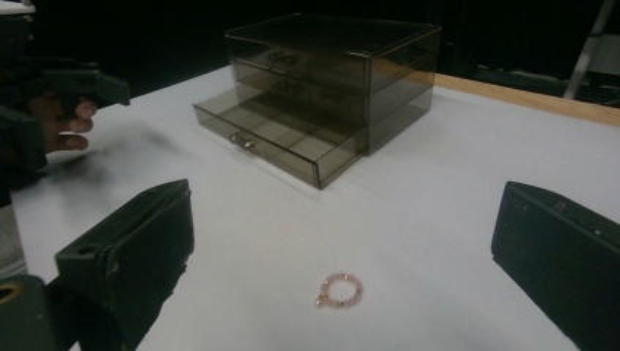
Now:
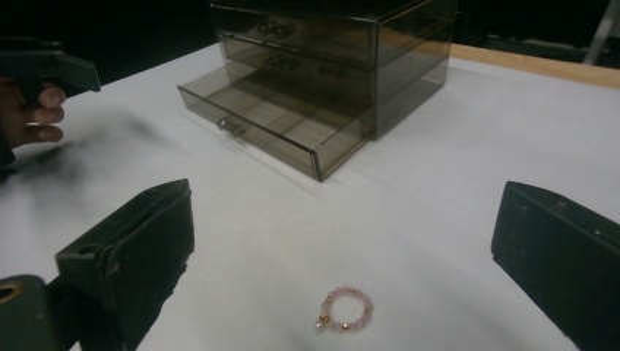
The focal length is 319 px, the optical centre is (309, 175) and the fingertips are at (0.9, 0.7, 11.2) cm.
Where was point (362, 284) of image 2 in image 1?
[355, 272]
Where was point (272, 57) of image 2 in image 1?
[280, 82]
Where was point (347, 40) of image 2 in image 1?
[345, 69]
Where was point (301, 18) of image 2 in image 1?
[306, 50]
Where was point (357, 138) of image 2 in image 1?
[352, 153]
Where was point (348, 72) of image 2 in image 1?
[345, 97]
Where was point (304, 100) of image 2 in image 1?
[307, 120]
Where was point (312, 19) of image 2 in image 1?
[314, 52]
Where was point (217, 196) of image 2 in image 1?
[227, 200]
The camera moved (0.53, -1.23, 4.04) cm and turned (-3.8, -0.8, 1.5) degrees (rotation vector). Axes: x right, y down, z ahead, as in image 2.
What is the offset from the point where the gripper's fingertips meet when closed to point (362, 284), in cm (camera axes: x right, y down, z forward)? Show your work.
Same point in image 1: (355, 272)
Lens distortion: small
Corrected for the turn = (355, 272) rotated by (3.8, 0.8, -1.5) degrees = (361, 248)
Shift in y = 248 - 284 = -36 px
Pixels from centre = 248 - 175 = 73 px
Depth = (focal length × move down - pixels from centre × move ahead) / shift = (319 × (-1.23) - 73 × 4.04) / (-36) = (-392.37 - 294.92) / (-36) = -687.29 / (-36) = 19.1 cm
Right of the camera = (x - centre x) × depth / focal length = (362 - 309) × 19.1 / 319 = 3.2 cm
Down from the camera = (y - centre y) × depth / focal length = (284 - 175) × 19.1 / 319 = 6.5 cm
From the fingertips = (right, down, depth) - fingertips = (3.2, 6.5, 19.1) - (0.9, 0.7, 11.2) = (2.3, 5.8, 7.9) cm
Between the fingers? no
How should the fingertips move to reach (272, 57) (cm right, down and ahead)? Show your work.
Same point in image 1: (280, 82)
Lens distortion: small
Corrected for the turn = (280, 82) rotated by (3.8, 0.8, -1.5) degrees = (281, 59)
Shift in x = 281 - 272 = 9 px, too small to triangulate
Depth ≈ 33.2 cm
Right of the camera = (x - centre x) × depth / focal length = (272 - 309) × 33.2 / 319 = -3.9 cm
Down from the camera = (y - centre y) × depth / focal length = (57 - 175) × 33.2 / 319 = -12.3 cm
From the fingertips = (right, down, depth) - fingertips = (-3.9, -12.3, 33.2) - (0.9, 0.7, 11.2) = (-4.8, -13.0, 22.0) cm
Between the fingers? no
